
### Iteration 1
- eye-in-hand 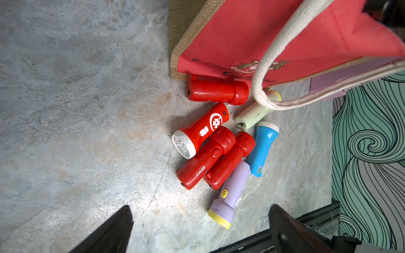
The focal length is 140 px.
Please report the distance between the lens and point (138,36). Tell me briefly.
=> Roughly 22.5 cm from the viewpoint.

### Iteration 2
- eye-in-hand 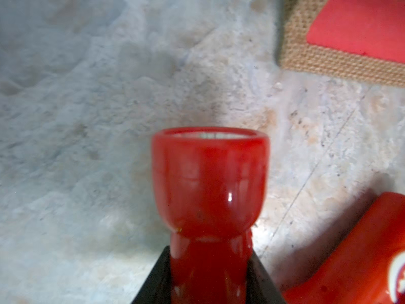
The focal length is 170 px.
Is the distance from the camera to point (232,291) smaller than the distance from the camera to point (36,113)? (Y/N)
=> Y.
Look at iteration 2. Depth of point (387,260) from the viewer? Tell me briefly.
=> Close to 9.6 cm.
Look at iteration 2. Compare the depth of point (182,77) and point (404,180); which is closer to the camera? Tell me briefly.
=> The nearer one is point (182,77).

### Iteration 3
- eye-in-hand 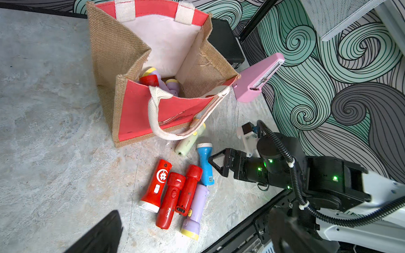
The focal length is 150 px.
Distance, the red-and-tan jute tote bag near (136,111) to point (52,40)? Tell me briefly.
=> ~35.7 cm
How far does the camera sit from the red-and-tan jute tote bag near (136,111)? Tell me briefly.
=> The depth is 27.1 cm.
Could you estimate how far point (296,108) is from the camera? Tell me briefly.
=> Somewhere near 74.1 cm.
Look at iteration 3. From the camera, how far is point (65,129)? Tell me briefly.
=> Estimated at 33.9 cm.

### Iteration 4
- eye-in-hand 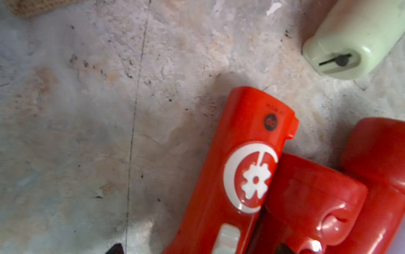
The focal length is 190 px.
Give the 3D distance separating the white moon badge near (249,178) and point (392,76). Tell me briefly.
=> 13.7 cm or so.
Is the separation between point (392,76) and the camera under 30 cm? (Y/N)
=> Y.

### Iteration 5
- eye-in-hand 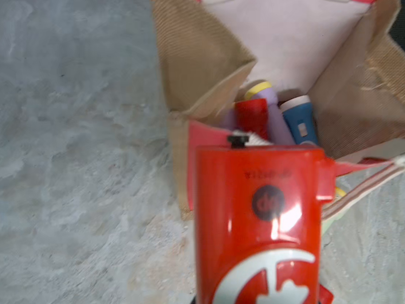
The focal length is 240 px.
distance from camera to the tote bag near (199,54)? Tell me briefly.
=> The tote bag near (199,54) sits about 24.8 cm away.
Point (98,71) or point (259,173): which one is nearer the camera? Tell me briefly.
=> Point (259,173) sits closer.
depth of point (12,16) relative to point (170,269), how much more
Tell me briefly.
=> Looks like 13.2 cm.

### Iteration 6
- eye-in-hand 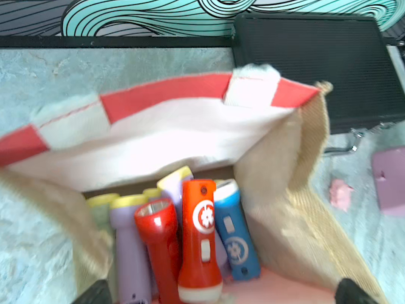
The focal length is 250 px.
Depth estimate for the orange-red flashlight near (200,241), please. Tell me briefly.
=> It's 27.6 cm away.
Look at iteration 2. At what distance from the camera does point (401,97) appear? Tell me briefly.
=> Looks like 11.1 cm.
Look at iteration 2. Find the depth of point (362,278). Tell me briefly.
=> 9.7 cm from the camera.
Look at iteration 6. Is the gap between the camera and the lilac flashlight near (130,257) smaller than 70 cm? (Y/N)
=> Y.
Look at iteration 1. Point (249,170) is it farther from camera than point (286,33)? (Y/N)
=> Y.
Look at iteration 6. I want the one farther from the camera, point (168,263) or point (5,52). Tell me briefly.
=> My answer is point (5,52).
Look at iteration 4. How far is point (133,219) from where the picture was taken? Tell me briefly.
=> Maybe 11.4 cm.
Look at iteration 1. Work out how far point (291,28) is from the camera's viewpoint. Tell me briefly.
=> I'd say 11.7 cm.
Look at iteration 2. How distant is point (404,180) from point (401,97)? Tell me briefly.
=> approx 5.8 cm
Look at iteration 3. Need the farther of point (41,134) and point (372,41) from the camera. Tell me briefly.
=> The farther one is point (372,41).
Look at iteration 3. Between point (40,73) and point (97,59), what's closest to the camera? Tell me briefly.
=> It's point (97,59).
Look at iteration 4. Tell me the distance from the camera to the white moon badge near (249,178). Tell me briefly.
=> The white moon badge near (249,178) sits about 9.3 cm away.
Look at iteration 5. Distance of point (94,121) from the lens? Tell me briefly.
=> Roughly 42.4 cm from the viewpoint.
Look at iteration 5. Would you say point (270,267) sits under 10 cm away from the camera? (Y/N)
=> Y.
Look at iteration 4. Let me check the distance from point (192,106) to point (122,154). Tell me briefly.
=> Around 4.8 cm.
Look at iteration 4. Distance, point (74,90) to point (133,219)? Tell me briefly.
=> It's about 7.5 cm.
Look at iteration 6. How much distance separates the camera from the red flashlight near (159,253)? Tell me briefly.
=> 29.2 cm.
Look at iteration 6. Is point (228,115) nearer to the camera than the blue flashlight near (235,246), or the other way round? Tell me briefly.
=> The closer one is point (228,115).
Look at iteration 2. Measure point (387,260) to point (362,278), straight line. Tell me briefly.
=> Straight line: 1.8 cm.
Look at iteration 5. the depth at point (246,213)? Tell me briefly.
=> It's 5.9 cm away.
